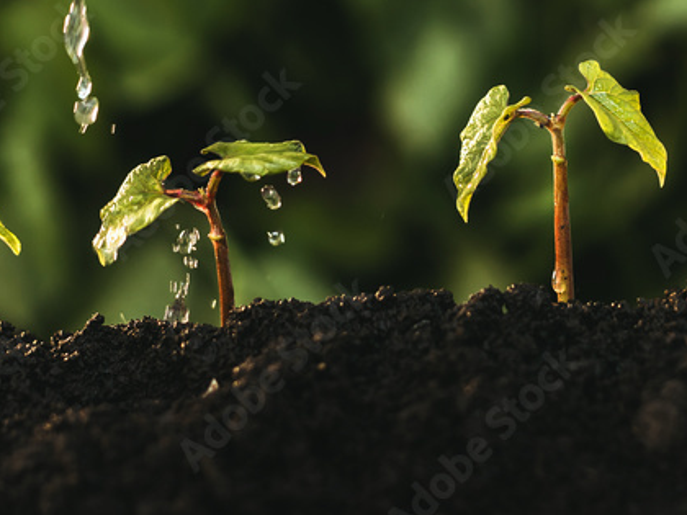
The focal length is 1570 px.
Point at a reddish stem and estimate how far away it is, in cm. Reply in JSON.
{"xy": [215, 237], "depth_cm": 41.8}
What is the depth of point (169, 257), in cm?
56.0
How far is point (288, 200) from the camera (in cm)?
58.2
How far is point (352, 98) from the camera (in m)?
0.597
